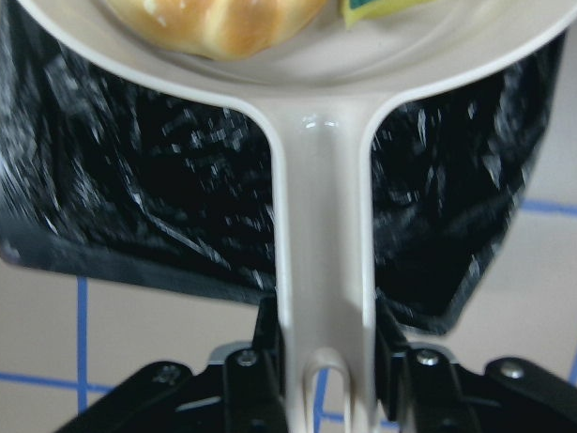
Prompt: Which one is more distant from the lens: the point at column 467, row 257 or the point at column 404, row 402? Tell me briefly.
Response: The point at column 467, row 257 sits farther back.

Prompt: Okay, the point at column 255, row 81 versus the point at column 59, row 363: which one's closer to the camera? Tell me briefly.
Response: That would be the point at column 255, row 81.

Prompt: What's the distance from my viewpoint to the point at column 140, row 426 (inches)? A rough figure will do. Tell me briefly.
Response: It's roughly 4 inches from the lens.

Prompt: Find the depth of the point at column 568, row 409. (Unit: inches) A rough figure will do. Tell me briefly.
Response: Close to 3 inches.

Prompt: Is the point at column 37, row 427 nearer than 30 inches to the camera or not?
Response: yes

